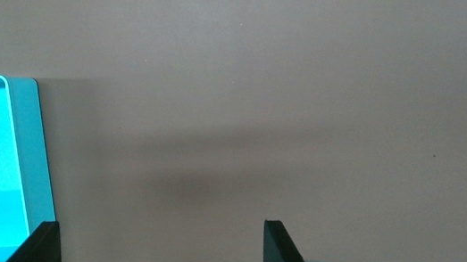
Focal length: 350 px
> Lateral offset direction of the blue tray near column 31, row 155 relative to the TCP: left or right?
Looks like left.
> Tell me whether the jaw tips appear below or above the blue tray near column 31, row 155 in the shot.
The jaw tips appear below the blue tray near column 31, row 155 in the shot.
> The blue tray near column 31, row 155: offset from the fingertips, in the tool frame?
The gripper should go 0.231 m left, 0.064 m down and 0.373 m forward.
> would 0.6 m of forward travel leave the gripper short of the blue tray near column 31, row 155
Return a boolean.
false
